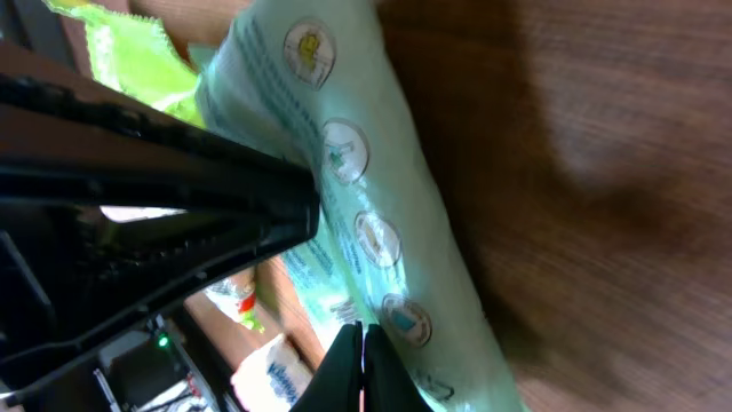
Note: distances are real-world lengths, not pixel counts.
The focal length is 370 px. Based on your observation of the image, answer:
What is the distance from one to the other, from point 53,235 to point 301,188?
0.186 ft

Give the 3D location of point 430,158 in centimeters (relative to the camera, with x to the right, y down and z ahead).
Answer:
(1.7, -1.2, 9.5)

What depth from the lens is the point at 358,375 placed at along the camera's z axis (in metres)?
0.074

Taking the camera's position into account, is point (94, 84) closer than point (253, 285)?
Yes

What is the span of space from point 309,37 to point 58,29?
42.2cm

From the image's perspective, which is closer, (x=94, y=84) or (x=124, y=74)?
(x=94, y=84)

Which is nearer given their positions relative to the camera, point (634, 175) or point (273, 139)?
point (634, 175)

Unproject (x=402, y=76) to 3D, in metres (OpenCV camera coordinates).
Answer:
(0.010, -0.032, 0.091)

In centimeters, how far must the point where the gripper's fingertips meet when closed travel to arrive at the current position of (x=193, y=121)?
10.3

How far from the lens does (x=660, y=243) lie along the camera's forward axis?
65 millimetres

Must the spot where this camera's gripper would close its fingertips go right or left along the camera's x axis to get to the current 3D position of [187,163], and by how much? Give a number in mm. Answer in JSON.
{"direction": "left", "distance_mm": 37}

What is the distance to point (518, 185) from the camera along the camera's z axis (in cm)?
8.0

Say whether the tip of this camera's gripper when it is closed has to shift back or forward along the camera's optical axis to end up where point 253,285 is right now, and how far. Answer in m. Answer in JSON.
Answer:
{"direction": "forward", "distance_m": 0.116}

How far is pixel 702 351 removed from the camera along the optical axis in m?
0.067

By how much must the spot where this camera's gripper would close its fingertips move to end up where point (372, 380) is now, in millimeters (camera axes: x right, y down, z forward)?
(2, -4, -29)

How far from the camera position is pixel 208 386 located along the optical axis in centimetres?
36.5

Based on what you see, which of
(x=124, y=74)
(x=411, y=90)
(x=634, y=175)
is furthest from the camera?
(x=124, y=74)

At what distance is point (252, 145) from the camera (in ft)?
0.330

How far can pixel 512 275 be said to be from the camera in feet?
0.295

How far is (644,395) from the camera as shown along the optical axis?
7.7 centimetres

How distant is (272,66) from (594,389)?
0.102 meters

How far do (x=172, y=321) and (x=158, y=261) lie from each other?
1.286 feet

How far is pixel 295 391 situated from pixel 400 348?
14.1 centimetres

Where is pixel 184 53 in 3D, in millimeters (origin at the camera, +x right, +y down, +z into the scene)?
(-85, -72, 176)

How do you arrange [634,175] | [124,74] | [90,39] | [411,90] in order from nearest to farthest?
[634,175], [411,90], [124,74], [90,39]

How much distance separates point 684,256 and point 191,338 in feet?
1.457

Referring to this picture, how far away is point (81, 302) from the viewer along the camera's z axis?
0.086 metres
